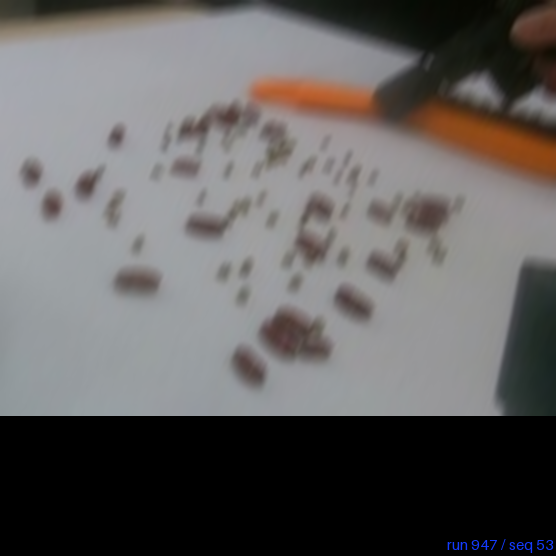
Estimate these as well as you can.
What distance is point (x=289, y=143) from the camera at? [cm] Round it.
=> 40 cm.
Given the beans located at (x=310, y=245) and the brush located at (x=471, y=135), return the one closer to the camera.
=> It looks like the beans is nearer.
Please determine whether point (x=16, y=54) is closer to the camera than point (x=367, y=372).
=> No
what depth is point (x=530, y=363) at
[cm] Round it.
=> About 9 cm from the camera.
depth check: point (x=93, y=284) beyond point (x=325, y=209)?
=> No
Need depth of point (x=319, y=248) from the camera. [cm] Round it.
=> It's about 30 cm away.
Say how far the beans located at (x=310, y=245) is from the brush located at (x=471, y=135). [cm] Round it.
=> ~20 cm
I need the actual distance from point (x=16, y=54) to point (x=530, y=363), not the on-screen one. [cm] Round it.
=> I'd say 44 cm.
